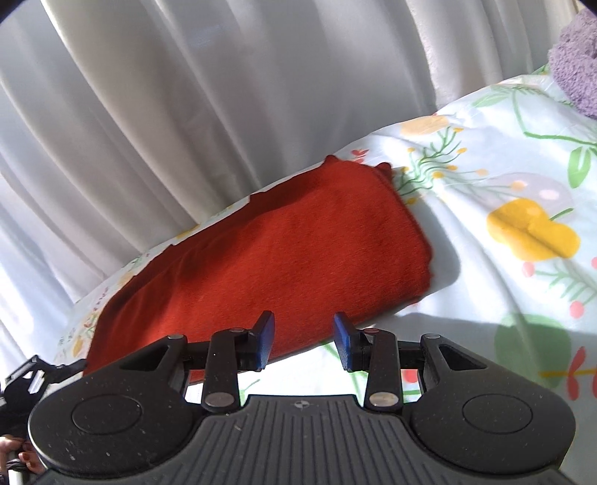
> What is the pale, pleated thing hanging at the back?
A curtain
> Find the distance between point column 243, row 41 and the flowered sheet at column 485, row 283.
About 38.8 cm, straight-line.
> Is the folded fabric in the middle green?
No, the folded fabric is red.
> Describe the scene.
A folded red piece of fabric lies on a white sheet printed with colorful fruit, flowers and leaves. A pale curtain hangs behind it, and part of a fluffy purple item shows at the upper right. A black two-fingered gripper reaches in from the bottom.
